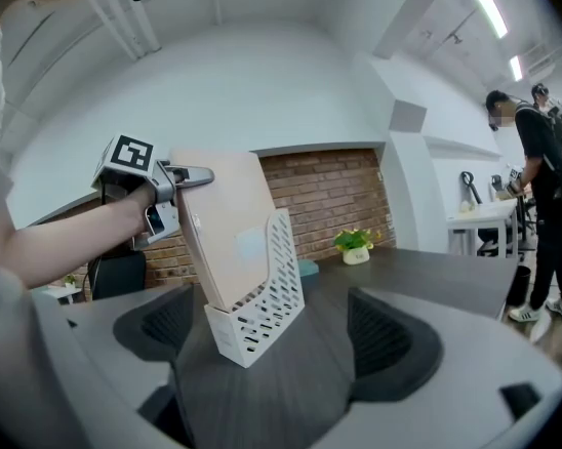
Q: How far apart, point to point, are the spot at pixel column 405, row 189 and the white holder @ column 267, row 292? In inches, please. Use a full sentence.
A: A string stretched from the spot at pixel column 405, row 189 to the white holder @ column 267, row 292 would measure 42.7in.
Q: How far apart, point to point, are the spot at pixel column 275, row 269 and the spot at pixel column 254, row 273? In inches, please. Use a full sentence.
A: A string stretched from the spot at pixel column 275, row 269 to the spot at pixel column 254, row 273 would measure 2.6in.
Q: How far apart, point to point, are the spot at pixel column 277, row 222 and the spot at pixel column 213, row 324? In inches, please. Use a full sentence.
A: A string stretched from the spot at pixel column 277, row 222 to the spot at pixel column 213, row 324 would measure 11.0in.
Q: How far apart, point to point, are the spot at pixel column 327, row 157 and the spot at pixel column 297, row 168? In inches, please. Use a full sentence.
A: A string stretched from the spot at pixel column 327, row 157 to the spot at pixel column 297, row 168 would measure 9.2in.
